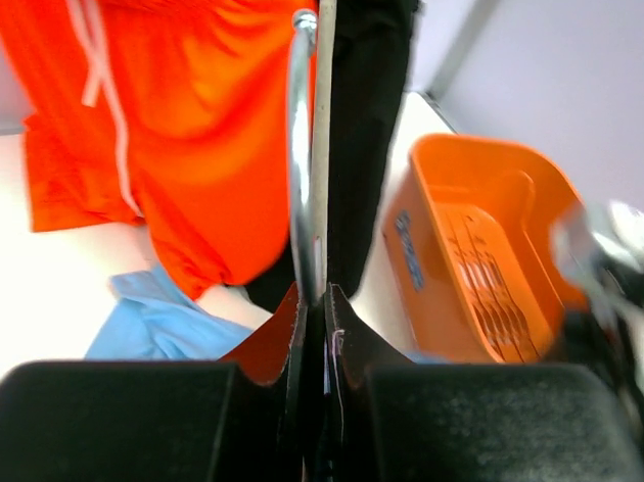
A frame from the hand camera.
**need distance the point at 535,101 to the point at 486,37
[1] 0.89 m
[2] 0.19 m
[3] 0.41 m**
[2]

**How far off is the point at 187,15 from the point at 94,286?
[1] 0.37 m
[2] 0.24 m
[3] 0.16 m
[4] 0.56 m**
[1]

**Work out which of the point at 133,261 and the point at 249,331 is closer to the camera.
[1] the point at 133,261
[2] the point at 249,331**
[2]

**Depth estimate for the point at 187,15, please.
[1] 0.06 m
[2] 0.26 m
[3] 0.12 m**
[2]

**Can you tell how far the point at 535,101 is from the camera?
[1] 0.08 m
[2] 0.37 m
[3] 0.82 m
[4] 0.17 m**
[3]

